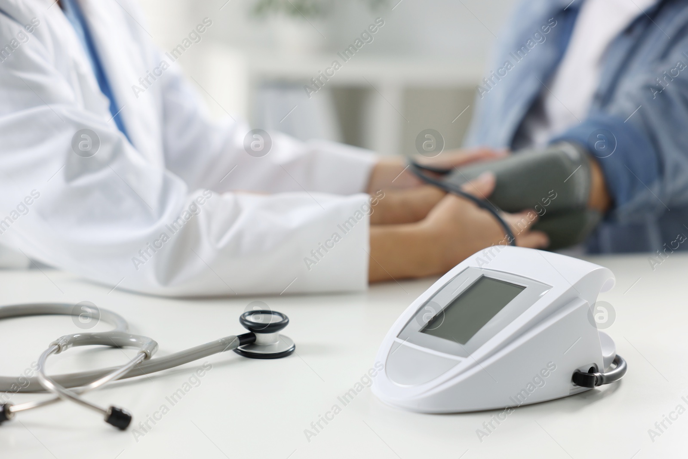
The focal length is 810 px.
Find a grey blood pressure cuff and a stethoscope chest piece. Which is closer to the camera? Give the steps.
Grey blood pressure cuff: pixel (542, 189), depth ≈ 79.8 cm
Stethoscope chest piece: pixel (265, 335), depth ≈ 57.2 cm
Compare the depths: 57.2 < 79.8
Closer to the camera: stethoscope chest piece
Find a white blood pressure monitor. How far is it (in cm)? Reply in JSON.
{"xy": [499, 334], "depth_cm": 50.2}
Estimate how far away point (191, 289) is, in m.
0.66
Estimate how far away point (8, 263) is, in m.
0.73
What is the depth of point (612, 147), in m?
0.85
